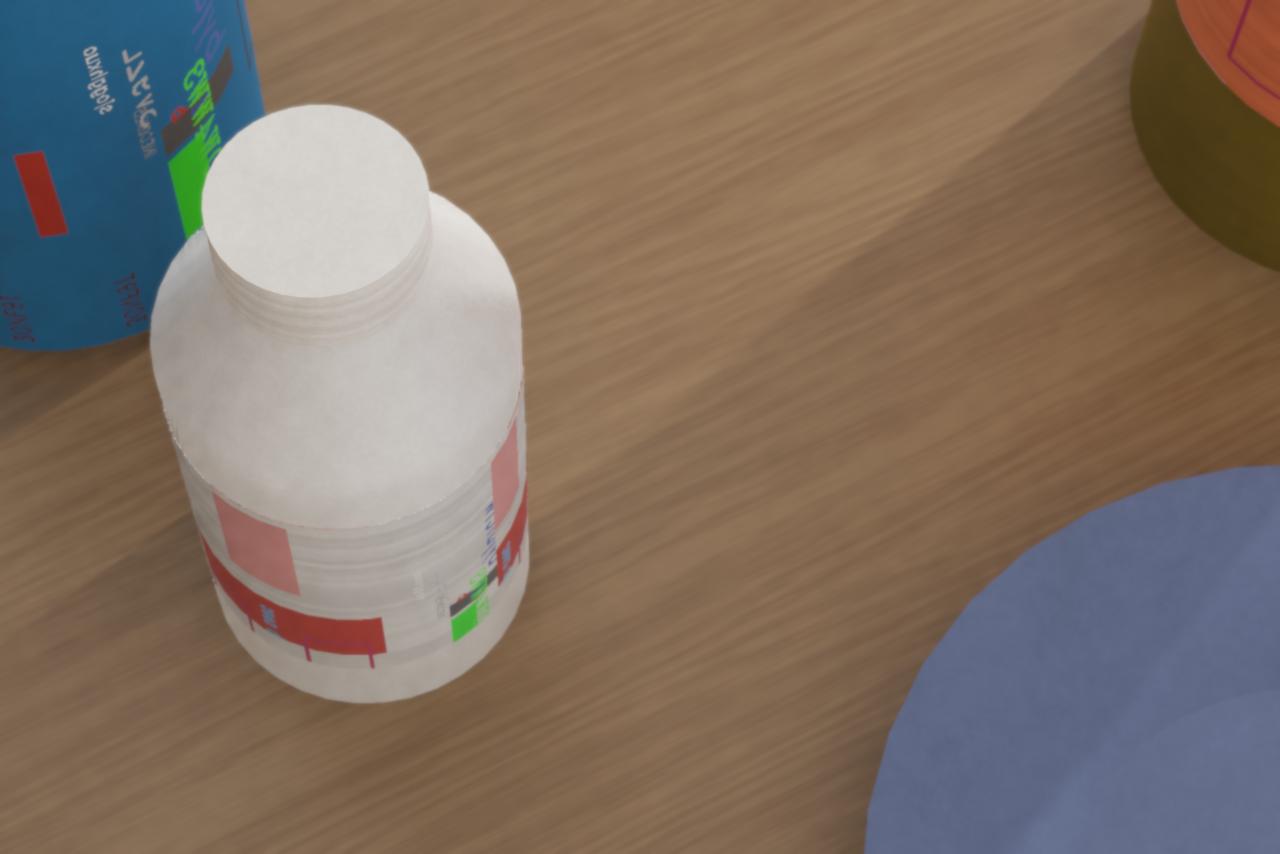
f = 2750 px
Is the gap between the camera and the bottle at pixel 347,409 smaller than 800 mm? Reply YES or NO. YES
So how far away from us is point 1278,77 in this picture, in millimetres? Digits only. 451
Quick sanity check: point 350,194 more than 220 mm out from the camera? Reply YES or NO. YES
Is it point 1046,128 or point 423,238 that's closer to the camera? point 423,238
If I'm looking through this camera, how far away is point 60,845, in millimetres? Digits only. 440
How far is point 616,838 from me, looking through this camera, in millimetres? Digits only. 442
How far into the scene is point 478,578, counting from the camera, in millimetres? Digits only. 428
